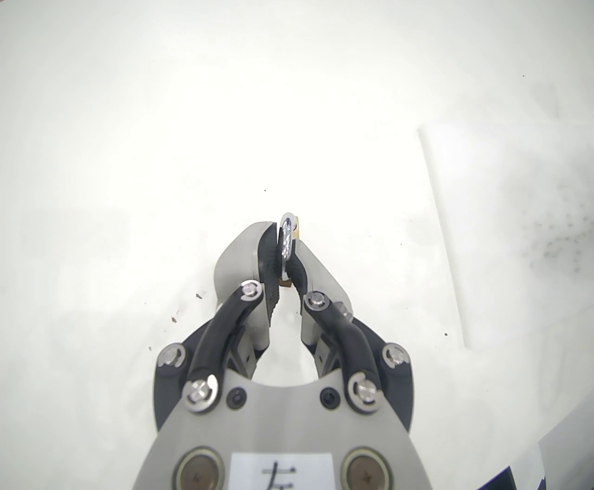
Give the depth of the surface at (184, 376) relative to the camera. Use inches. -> Around 2.6 inches
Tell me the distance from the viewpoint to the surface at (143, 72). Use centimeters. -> Around 17.1 centimeters
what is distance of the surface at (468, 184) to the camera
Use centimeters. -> Around 19.2 centimeters
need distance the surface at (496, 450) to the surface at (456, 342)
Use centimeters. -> Around 11.9 centimeters
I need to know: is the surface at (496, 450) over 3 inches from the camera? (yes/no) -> Yes
